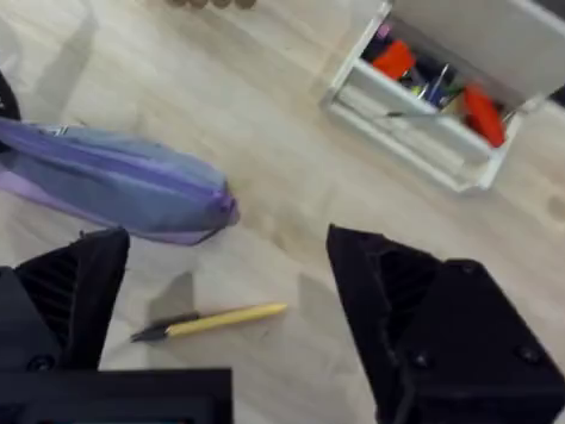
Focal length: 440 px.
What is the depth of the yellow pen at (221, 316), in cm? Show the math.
Physical size ≈ 14.1 cm
Edge pixels: (132, 336), (282, 303)
Size in pixels = √((282 - 132)² + (336 - 303)²) = 154 px
Depth = focal length × physical size / size in pixels = 440 × 14.1 / 154 = 40.3 cm
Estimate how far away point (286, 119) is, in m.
0.46
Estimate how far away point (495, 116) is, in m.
0.43
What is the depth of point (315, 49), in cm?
48.0
